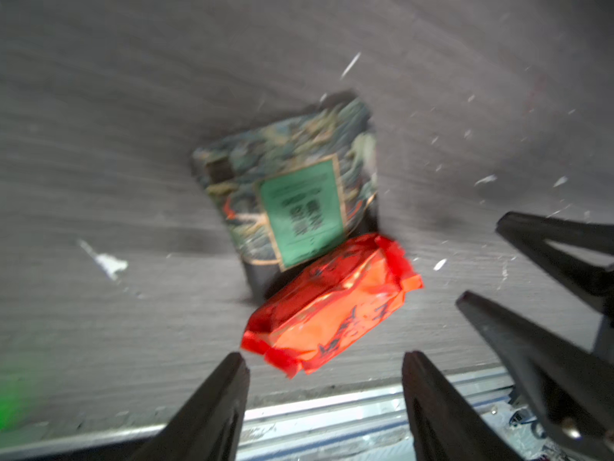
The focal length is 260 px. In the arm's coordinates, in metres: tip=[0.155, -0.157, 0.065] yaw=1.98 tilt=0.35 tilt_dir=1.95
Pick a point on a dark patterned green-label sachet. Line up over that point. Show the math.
Dark patterned green-label sachet: at (296, 188)
Spot straight below the gripper: (294, 303)
Gap right in the picture ≈ 0.005 m
Gap up in the picture ≈ 0.050 m
Picture right, in the arm's axes = (cos(yaw), sin(yaw)) = (cos(1.98), sin(1.98)) = (-0.398, 0.917)
Picture up, in the arm's axes = (-sin(yaw), cos(yaw)) = (-0.917, -0.398)
Move = gap right * picture right + gap up * picture up = 0.005 * (-0.398, 0.917) + 0.050 * (-0.917, -0.398) = (-0.048, -0.015) m
Goal = tip + move = (0.155, -0.157) + (-0.048, -0.015) = (0.107, -0.172) m
Distance to move = sqrt((-0.048)^2 + (-0.015)^2) = 0.050 m
Already lined up (within 0.02 m)? 0.050 >= 0.02, so no
